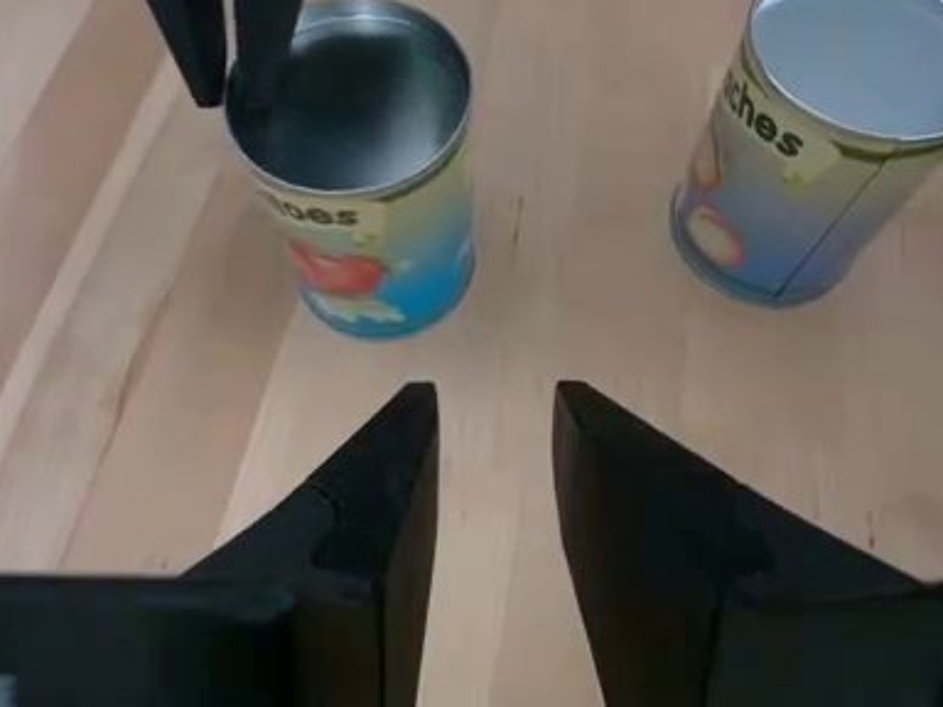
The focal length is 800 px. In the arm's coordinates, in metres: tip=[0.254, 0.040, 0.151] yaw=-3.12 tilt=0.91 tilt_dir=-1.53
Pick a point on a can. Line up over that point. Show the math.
Can: pixel (870, 72)
Spot straight below the gripper: (469, 608)
Error right in the picture ≈ 0.108 m
Error up in the picture ≈ 0.114 m
Picture right, in the arm's axes = (cos(yaw), sin(yaw)) = (cos(-3.12), sin(-3.12)) = (-1.000, -0.022)
Picture up, in the arm's axes = (-sin(yaw), cos(yaw)) = (0.022, -1.000)
Move = error right · picture right + error up · picture up = 0.108 · (-1.000, -0.022) + 0.114 · (0.022, -1.000) = (-0.105, -0.116) m
New position = tip + move = (0.254, 0.040) + (-0.105, -0.116) = (0.149, -0.076) m
Length of the move = √((-0.105)² + (-0.116)²) = 0.156 m
Lined up before the move (within 0.02 m)? 0.156 ≥ 0.02, so no
